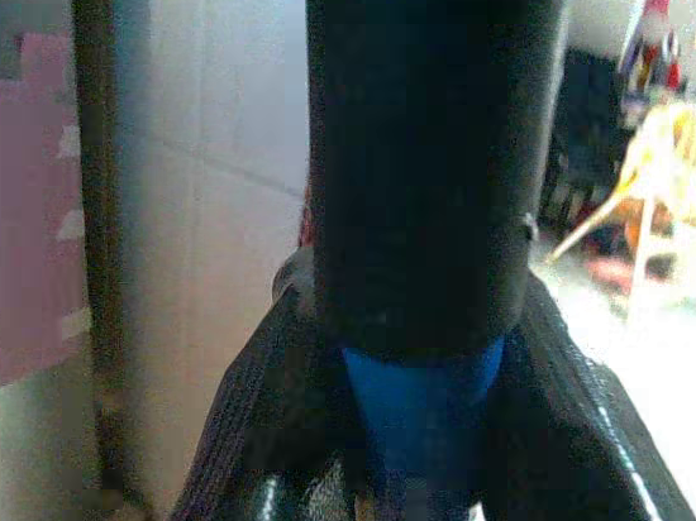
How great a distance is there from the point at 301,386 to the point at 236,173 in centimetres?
56.9

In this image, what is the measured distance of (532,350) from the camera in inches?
2.37

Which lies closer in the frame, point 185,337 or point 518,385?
point 518,385

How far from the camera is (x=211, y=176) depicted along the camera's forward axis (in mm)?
632

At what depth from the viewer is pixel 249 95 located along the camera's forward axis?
56.0 centimetres

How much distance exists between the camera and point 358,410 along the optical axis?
65mm

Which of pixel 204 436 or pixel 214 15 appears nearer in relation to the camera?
pixel 204 436

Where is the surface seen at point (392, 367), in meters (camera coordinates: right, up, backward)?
(0.005, -0.012, -0.057)

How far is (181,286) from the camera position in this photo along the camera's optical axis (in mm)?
729

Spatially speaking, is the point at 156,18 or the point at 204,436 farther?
the point at 156,18

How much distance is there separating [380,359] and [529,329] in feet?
0.063

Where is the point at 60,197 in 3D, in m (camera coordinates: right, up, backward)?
(-0.349, 0.077, -0.634)

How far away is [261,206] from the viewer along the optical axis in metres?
0.595

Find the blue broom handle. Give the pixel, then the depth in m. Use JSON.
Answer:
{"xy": [423, 412], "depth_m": 0.060}

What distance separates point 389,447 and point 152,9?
68.0 centimetres

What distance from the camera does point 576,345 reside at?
6.3cm

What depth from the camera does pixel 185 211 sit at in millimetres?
678

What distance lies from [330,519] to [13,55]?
0.645m
